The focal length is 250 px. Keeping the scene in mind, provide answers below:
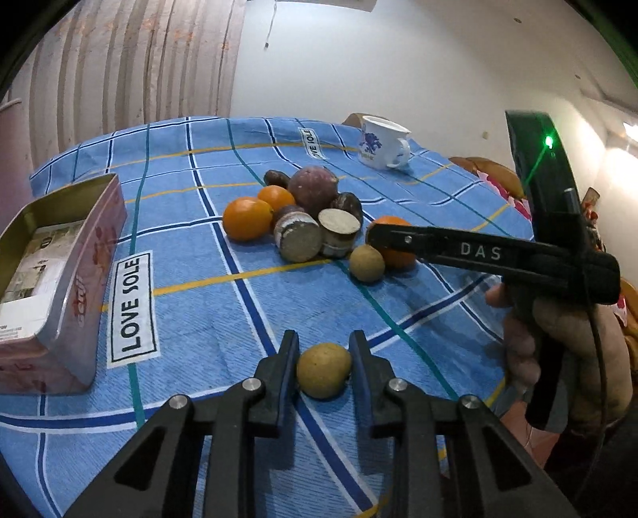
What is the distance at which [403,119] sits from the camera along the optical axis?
6.911ft

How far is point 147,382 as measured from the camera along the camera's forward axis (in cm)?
9.0

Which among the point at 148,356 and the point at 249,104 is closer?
the point at 148,356

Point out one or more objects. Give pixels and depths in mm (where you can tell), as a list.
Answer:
- small yellow-brown fruit [324,371]: 98 mm
- purple round fruit [313,191]: 211 mm
- blue checked tablecloth [191,319]: 125 mm
- open pink tin box [52,275]

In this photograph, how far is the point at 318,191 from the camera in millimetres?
212

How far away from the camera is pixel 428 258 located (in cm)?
11.9

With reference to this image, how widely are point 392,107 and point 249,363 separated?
2.733 meters

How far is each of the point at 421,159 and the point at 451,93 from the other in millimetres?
2463

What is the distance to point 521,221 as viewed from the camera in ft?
1.007

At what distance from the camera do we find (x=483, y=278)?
0.698 feet

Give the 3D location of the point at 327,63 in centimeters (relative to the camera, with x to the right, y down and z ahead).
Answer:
(5.9, -210.9, 177.2)

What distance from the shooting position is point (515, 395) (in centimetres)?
11.5

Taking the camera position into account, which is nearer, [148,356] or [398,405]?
[398,405]

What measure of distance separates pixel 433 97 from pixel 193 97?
7.580ft

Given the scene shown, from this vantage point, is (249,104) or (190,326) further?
(249,104)

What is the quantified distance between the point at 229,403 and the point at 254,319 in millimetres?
71

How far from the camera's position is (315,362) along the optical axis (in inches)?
3.95

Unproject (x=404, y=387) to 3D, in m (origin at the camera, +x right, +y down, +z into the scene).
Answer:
(0.029, 0.039, 0.075)
